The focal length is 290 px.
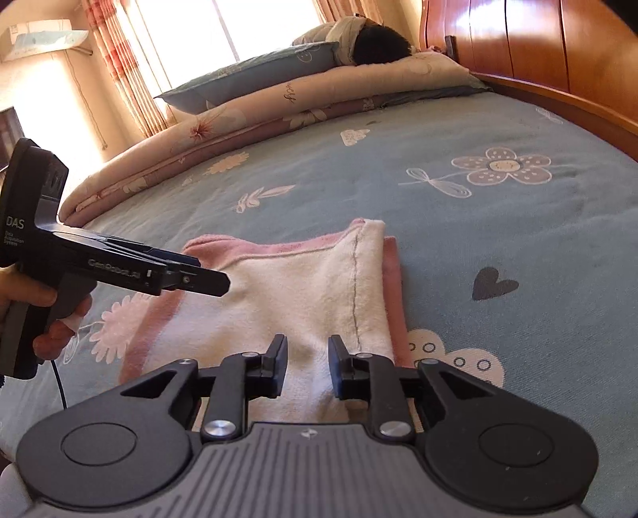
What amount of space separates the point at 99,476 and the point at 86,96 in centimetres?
315.9

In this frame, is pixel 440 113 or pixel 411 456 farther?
pixel 440 113

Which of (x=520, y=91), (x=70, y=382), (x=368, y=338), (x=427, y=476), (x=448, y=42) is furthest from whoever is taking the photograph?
(x=448, y=42)

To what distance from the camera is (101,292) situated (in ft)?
1.487

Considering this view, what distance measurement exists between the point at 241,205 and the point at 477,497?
0.529m

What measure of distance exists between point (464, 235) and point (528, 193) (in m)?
0.125

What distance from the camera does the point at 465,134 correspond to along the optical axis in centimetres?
47.0

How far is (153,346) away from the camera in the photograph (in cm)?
19.2

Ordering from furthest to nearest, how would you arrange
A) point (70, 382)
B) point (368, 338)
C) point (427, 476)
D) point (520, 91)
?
point (520, 91) → point (70, 382) → point (368, 338) → point (427, 476)

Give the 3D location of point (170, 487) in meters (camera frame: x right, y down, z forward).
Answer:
(-0.024, 0.038, 0.038)

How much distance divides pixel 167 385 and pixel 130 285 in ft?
0.330

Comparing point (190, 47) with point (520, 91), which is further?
point (190, 47)

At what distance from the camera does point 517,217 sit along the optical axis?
9.98 inches

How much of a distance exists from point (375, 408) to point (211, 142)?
1.052 metres

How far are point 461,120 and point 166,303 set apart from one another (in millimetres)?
662

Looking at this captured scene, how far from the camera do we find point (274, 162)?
0.655 metres

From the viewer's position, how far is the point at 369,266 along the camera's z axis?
20.4 cm

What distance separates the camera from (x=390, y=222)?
321 millimetres

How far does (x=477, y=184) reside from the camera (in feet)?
1.077

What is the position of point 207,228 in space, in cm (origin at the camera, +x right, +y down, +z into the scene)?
(-17.3, -7.6, 48.6)

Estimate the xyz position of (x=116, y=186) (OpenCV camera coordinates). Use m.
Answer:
(-0.829, -0.373, 1.046)

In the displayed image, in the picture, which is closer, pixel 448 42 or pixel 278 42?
pixel 448 42

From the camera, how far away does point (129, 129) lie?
227.5cm
